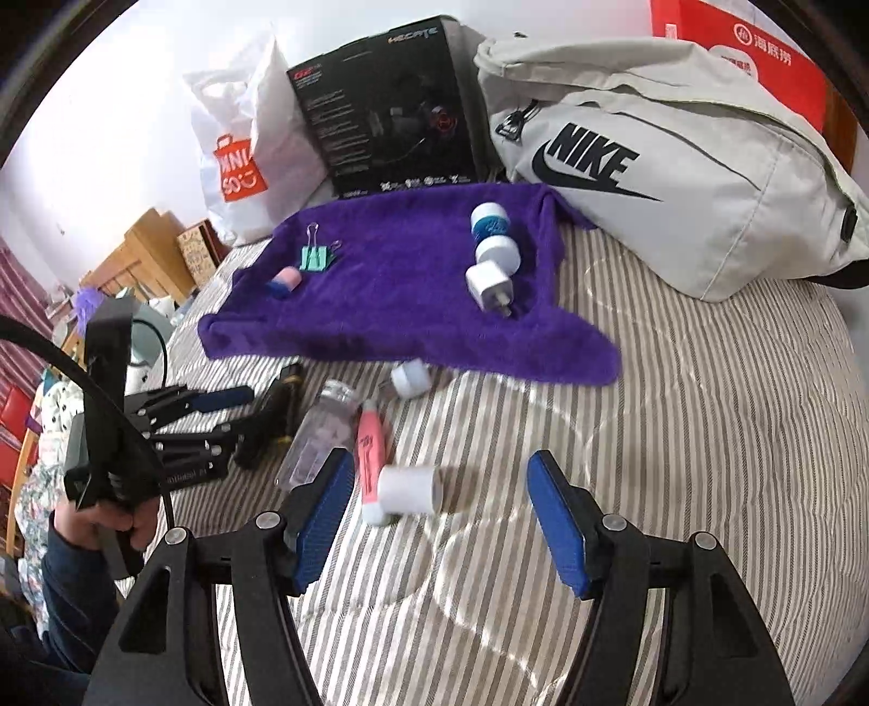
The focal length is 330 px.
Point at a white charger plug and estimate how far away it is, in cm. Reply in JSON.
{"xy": [490, 288], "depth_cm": 23.3}
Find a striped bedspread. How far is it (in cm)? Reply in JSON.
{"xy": [710, 447], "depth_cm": 15.8}
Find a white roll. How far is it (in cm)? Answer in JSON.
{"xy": [405, 491], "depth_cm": 17.0}
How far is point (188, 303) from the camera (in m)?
0.69
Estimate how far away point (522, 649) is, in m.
0.13
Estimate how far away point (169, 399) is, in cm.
20.2
